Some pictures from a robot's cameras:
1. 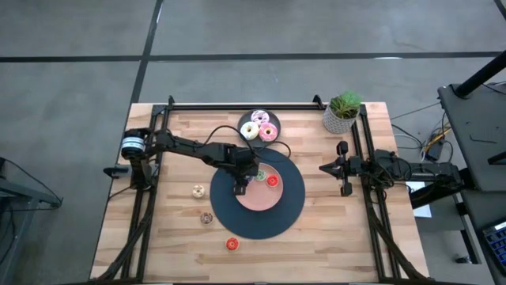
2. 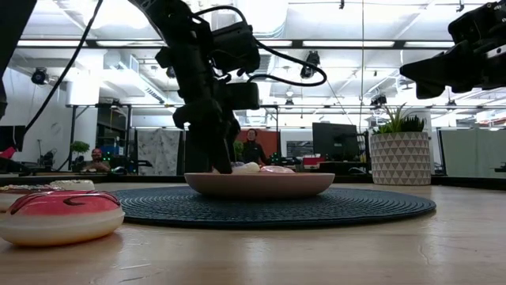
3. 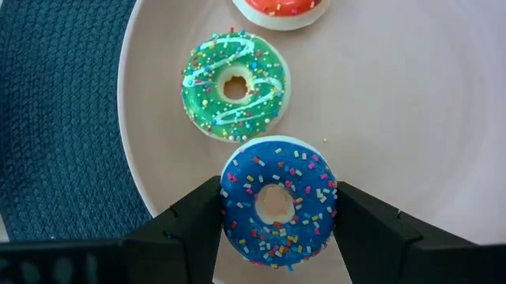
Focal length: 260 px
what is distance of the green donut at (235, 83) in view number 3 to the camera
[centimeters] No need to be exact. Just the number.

12

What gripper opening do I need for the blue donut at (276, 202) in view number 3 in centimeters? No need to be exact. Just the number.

4

